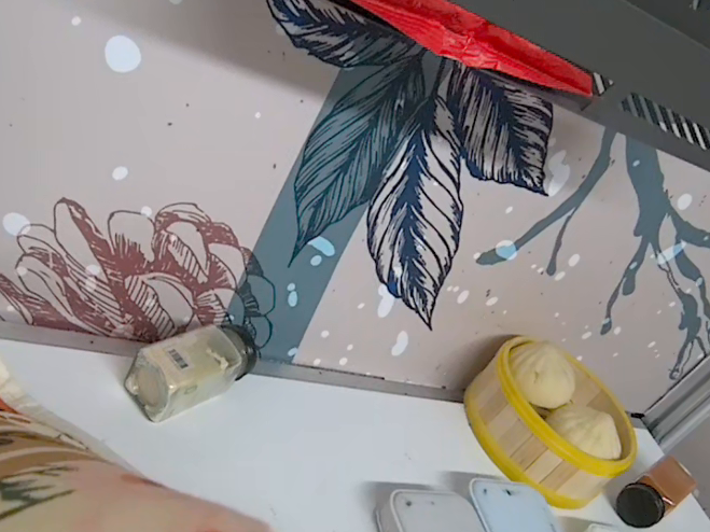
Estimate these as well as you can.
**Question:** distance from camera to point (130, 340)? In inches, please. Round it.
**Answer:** 24

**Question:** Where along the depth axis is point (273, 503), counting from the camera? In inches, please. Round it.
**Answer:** 21

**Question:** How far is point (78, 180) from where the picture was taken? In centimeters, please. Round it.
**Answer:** 52

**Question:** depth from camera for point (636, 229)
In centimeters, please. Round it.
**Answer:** 79

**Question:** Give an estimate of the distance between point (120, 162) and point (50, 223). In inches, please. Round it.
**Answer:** 3

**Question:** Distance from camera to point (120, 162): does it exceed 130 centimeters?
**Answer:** No.

